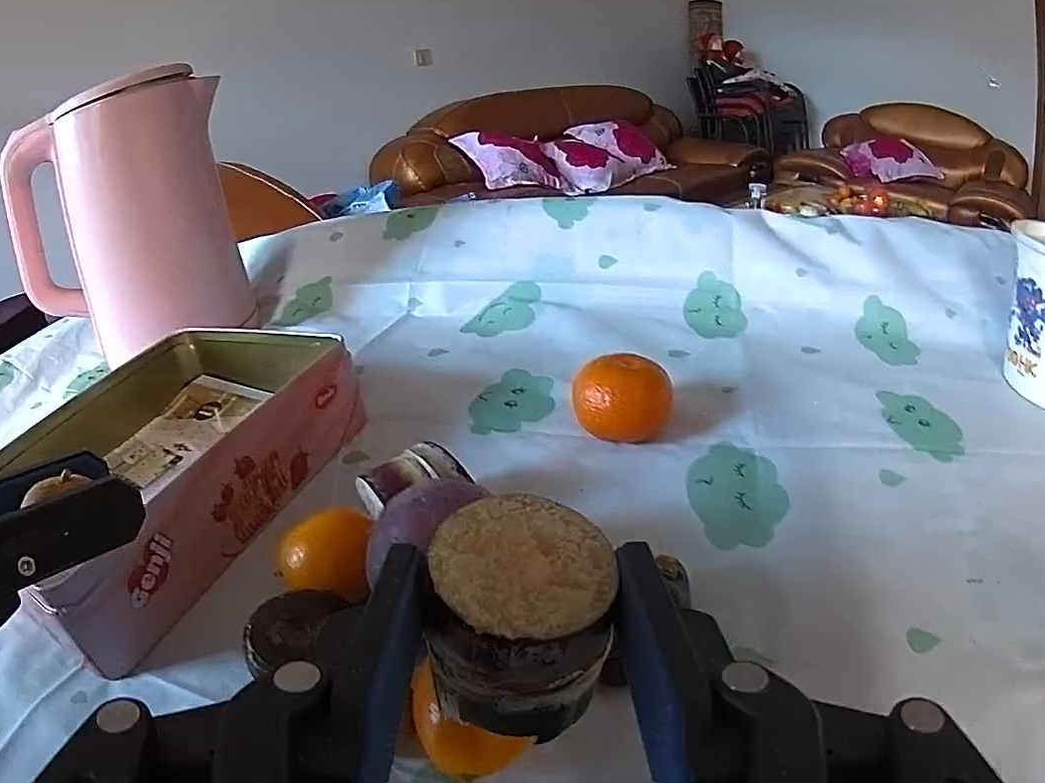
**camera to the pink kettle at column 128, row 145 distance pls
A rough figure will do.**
The depth is 34cm.

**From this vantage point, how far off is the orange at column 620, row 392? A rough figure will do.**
It's 27cm away.

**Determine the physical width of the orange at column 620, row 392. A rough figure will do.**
Approximately 5cm.

